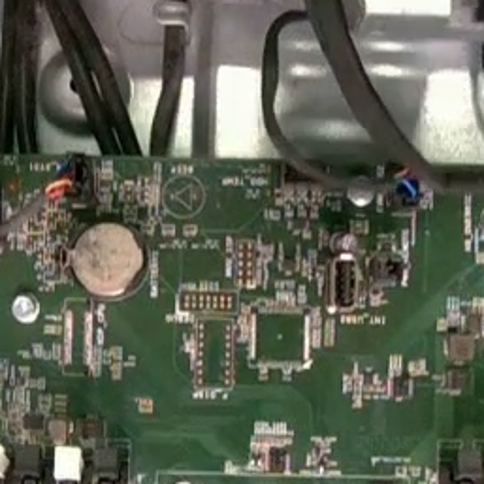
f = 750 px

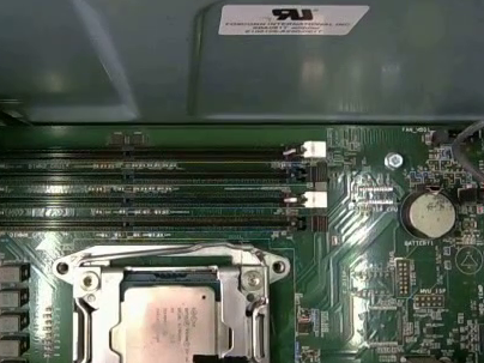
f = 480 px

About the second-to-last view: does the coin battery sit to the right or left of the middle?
Left
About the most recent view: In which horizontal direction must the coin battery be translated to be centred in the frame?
Left
